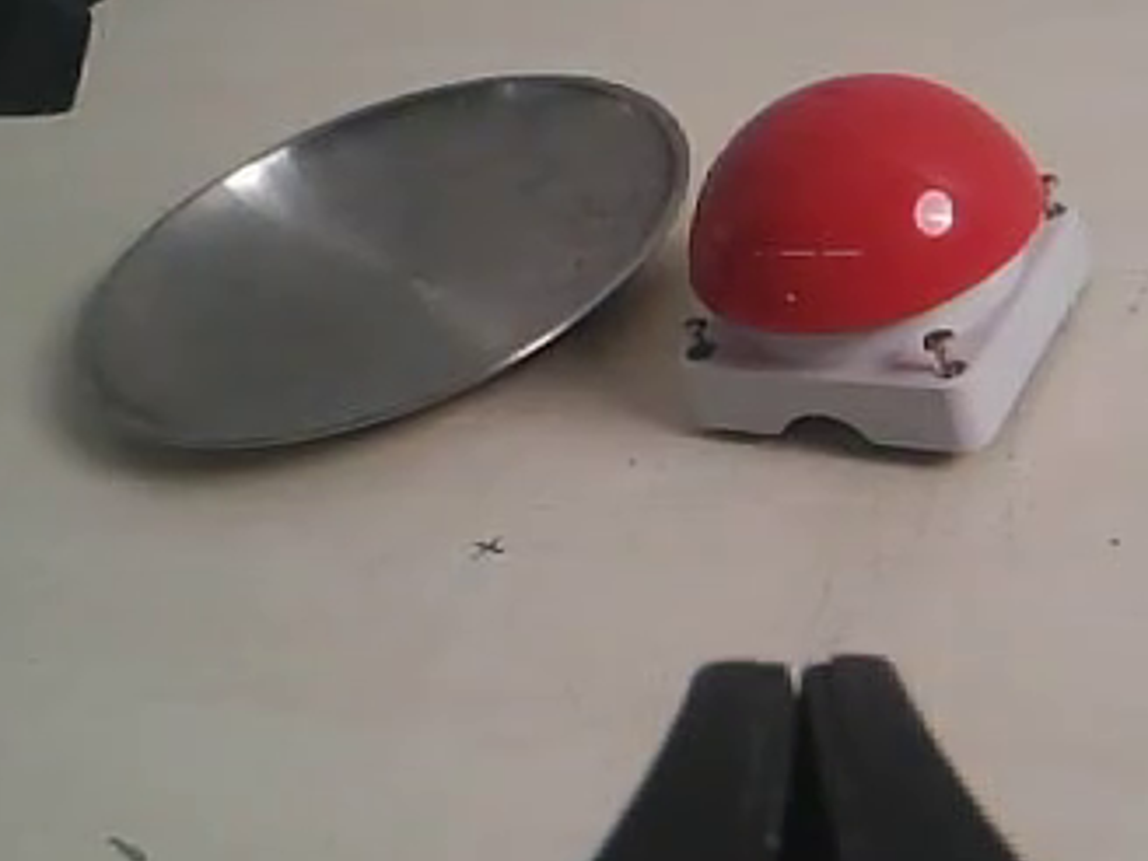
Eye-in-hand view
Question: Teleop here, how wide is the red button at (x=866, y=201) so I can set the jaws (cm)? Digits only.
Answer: 8.8

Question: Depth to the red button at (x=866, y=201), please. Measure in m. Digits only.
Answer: 0.417

